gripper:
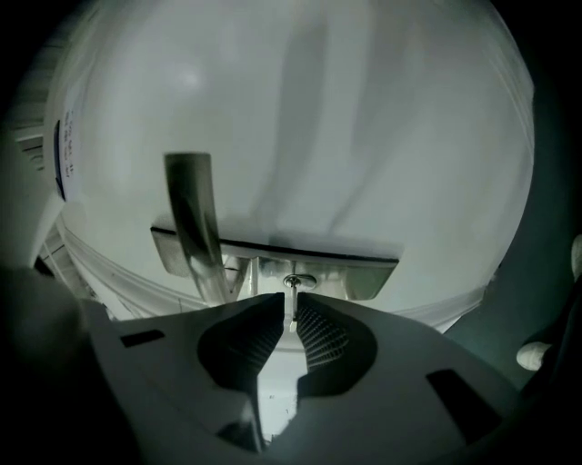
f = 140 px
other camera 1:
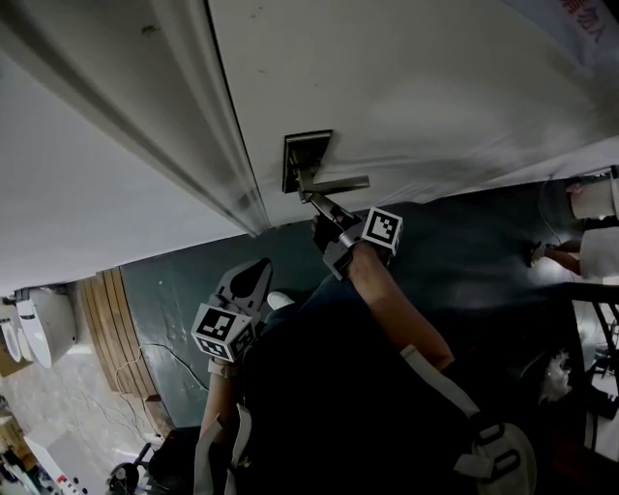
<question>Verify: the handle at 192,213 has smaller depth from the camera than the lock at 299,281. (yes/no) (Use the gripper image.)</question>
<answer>Yes.</answer>
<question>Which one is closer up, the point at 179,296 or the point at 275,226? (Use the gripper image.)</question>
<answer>The point at 275,226.</answer>
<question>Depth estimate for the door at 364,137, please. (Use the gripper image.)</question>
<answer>9.7cm.</answer>
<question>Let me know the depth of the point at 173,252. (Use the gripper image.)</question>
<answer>14.2cm.</answer>
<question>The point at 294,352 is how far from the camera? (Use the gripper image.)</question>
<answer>22.4cm.</answer>
